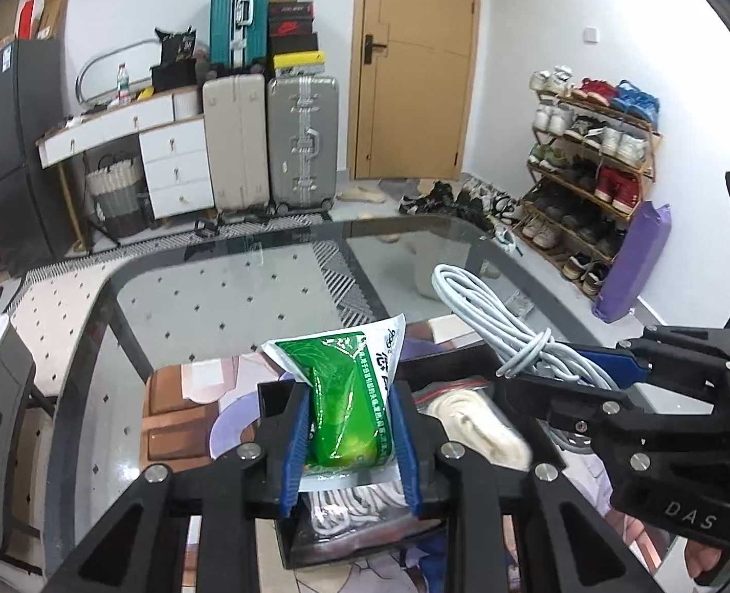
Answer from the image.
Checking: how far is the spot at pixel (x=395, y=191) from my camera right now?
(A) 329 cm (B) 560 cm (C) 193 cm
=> (C)
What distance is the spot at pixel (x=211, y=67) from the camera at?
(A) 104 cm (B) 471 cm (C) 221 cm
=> (A)
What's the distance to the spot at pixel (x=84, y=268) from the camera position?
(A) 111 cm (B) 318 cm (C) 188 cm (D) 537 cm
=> (A)
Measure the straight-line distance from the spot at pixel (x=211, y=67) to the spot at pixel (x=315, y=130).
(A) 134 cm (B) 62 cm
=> (B)
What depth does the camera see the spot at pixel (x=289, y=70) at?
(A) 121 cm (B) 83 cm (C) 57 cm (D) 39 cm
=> (A)
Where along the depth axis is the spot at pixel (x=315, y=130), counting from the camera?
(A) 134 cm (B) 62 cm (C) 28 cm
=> (A)
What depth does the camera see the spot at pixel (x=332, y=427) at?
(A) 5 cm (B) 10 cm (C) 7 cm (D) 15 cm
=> (B)
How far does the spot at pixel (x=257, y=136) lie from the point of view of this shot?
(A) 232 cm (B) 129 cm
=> (B)
